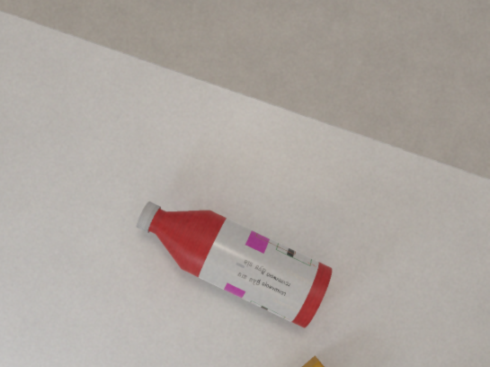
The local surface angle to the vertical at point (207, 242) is 85°.
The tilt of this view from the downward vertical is 7°.
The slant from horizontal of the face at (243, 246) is 26°.
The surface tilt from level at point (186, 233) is 28°.
